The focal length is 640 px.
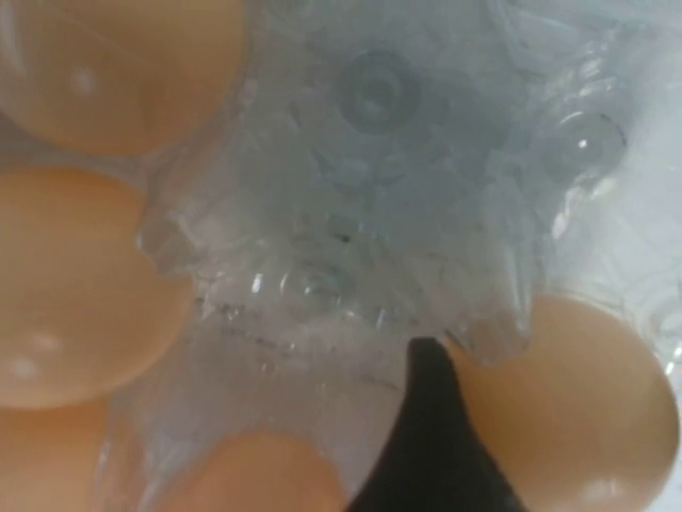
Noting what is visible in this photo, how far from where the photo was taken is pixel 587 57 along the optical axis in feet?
0.468

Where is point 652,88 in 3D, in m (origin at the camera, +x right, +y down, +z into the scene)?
(0.071, -0.039, 0.144)

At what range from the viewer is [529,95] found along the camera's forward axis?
146 mm

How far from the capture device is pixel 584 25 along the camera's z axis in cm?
14.0

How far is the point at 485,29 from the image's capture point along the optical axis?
141 mm

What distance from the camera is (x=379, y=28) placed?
141mm

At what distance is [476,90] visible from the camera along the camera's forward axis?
146 mm

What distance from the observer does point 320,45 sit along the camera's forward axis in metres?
0.143

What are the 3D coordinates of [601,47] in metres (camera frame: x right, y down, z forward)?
(0.059, -0.047, 0.142)

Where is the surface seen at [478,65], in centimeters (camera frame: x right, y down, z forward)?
(3.3, -4.4, 14.4)

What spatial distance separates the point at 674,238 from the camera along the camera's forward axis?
15.5cm

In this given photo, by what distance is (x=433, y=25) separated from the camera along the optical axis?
0.141m
